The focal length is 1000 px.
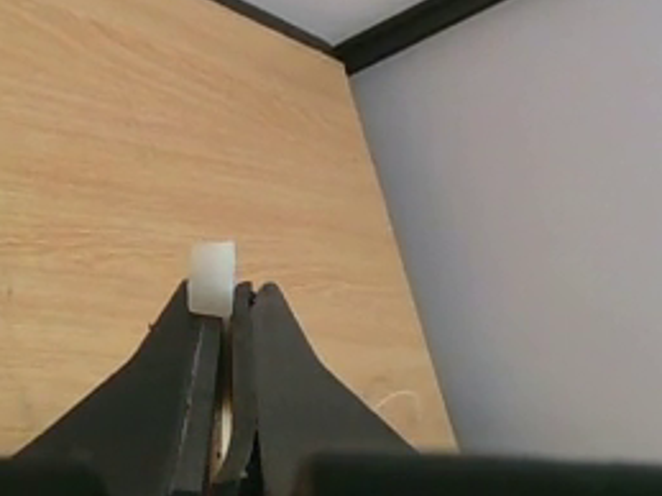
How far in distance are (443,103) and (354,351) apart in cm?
33.1

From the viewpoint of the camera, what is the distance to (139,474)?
77 millimetres

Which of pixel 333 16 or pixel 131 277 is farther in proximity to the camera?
pixel 333 16

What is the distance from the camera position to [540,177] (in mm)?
987

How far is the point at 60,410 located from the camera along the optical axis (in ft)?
1.707

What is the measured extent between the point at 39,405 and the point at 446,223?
23.54 inches

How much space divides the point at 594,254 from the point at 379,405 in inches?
10.56

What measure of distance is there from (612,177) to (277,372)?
892 millimetres

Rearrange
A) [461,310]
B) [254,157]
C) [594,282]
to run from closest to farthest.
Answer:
[254,157], [594,282], [461,310]

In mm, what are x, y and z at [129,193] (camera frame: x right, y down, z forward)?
(-131, -36, 638)

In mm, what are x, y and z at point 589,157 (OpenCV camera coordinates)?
(240, -86, 964)

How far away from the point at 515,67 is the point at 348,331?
344 mm

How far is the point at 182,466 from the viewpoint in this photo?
0.079 m

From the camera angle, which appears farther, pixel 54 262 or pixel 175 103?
pixel 175 103

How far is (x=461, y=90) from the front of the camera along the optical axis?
3.387 ft

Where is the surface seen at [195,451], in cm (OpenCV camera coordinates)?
(-1.1, 1.7, 8.4)

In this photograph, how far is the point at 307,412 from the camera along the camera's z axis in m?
0.093

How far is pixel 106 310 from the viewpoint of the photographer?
57.9 centimetres

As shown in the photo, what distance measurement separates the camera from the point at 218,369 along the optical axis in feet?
0.349

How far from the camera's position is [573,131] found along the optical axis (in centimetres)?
97.2

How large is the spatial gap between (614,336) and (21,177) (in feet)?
1.953

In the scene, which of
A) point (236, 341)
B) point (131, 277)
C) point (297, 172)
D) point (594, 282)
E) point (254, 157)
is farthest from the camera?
point (594, 282)

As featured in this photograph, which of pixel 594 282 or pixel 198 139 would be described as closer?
pixel 198 139
